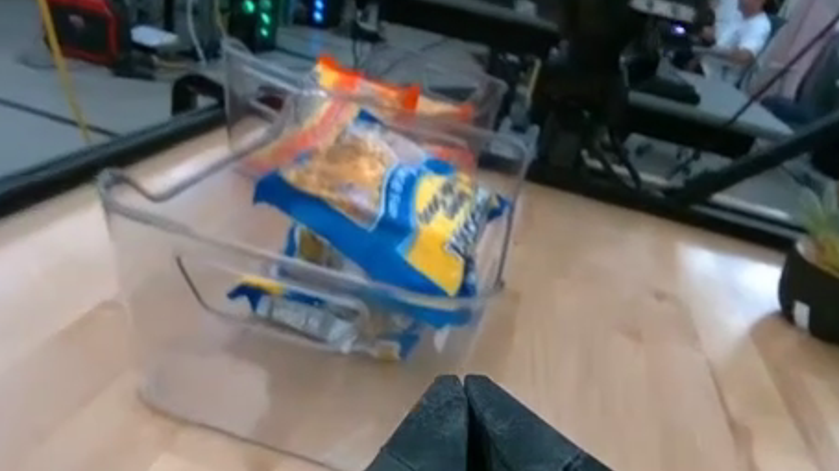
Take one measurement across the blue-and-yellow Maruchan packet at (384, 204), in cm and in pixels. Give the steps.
Physical size ≈ 10.7 cm
Edges: (304, 153), (472, 260)
Size in pixels = √((472 - 304)² + (260 - 153)²) = 199 px
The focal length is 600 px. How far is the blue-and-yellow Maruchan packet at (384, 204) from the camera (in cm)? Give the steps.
Distance from the camera = focal length × physical size / size in pixels = 600 × 10.7 / 199 = 32.3 cm
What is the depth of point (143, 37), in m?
3.75
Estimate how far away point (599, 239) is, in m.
0.58
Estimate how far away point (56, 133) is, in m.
2.70
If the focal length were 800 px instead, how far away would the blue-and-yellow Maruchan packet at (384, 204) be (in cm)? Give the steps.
Distance from the camera = focal length × physical size / size in pixels = 800 × 10.7 / 199 = 43.0 cm
